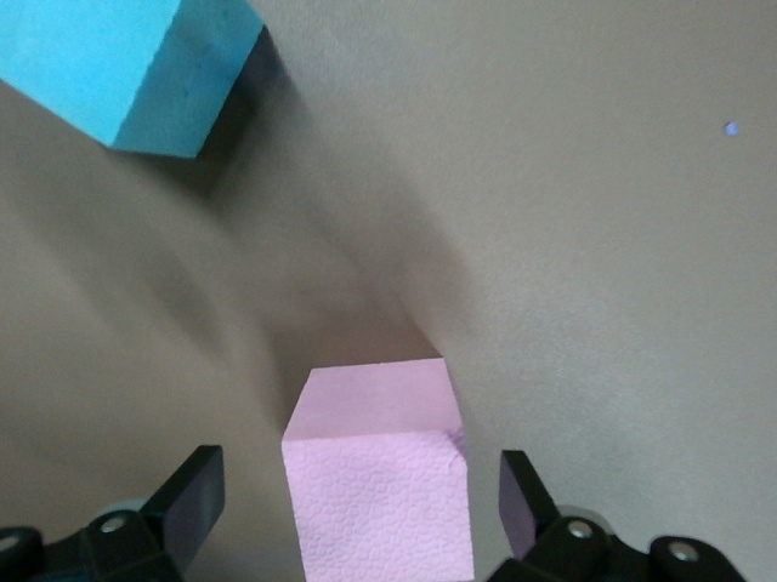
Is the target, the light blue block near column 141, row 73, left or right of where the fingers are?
Left
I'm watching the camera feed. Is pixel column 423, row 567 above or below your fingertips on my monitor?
Below
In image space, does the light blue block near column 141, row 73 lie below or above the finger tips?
Above
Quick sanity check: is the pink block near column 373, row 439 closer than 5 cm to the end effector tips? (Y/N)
Y
